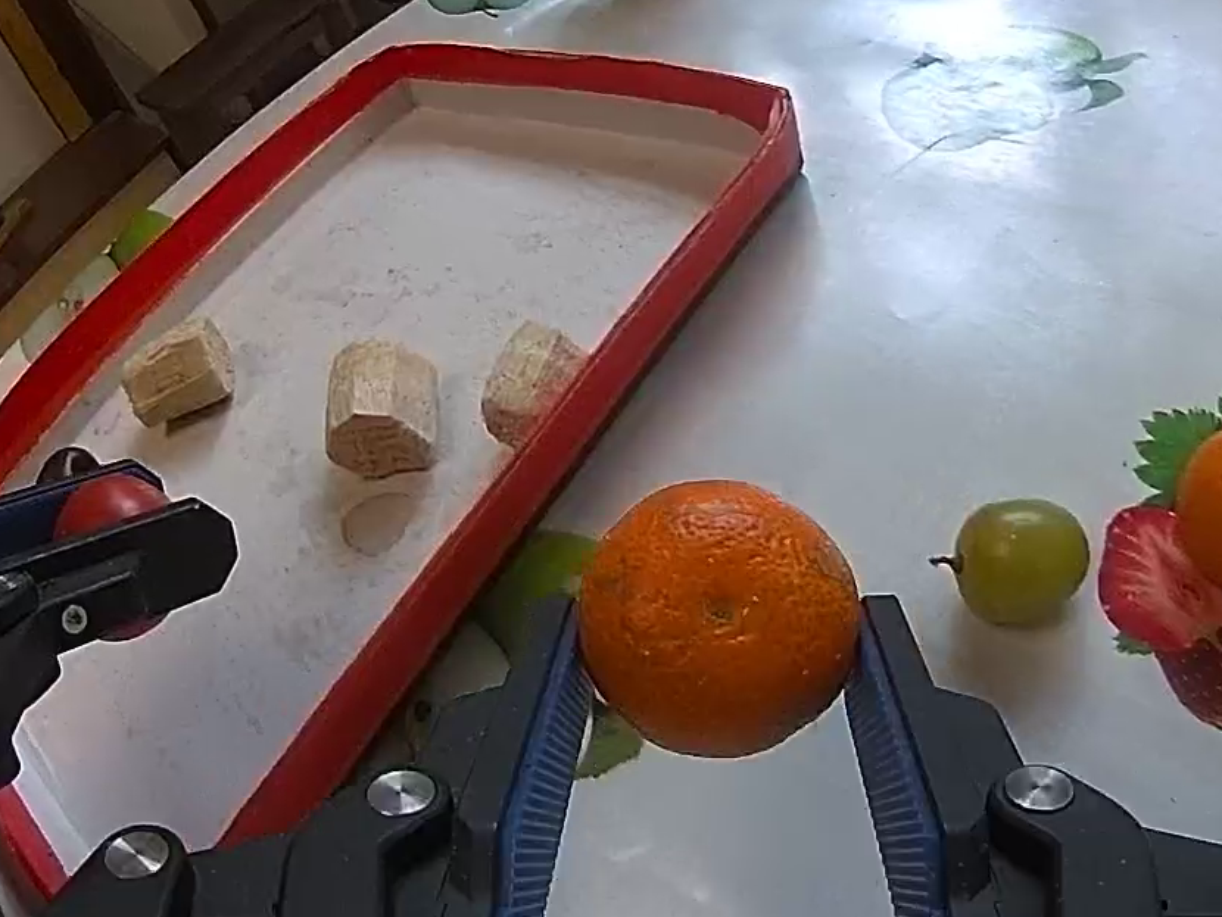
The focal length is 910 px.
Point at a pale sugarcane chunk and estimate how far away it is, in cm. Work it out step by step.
Location: (380, 386)
Endpoints: (382, 340), (382, 476)
Size in pixels = 476 − 340 = 136 px
Real size ≈ 3.7 cm
Distance from the camera = focal length × real size / size in pixels = 910 × 3.7 / 136 = 24.8 cm
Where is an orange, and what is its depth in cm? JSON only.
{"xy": [716, 598], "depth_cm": 10.1}
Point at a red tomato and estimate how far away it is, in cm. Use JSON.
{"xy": [111, 499], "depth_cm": 14.9}
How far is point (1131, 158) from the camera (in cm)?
26.0
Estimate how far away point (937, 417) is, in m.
0.217
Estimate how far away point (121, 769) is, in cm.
19.0
